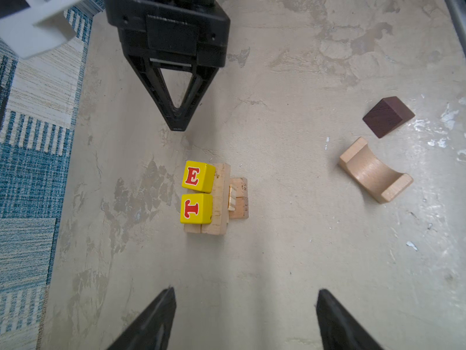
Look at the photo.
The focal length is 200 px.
<question>Suppose the camera faces due south. Is the dark brown cube at (389, 114) on the east or west side of the red letter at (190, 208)?</question>
<answer>West.</answer>
<question>On a mirror-reversed display of this view, which side of the red letter would the dark brown cube at (389, 114) show up on, right or left?</question>
<answer>Left.</answer>
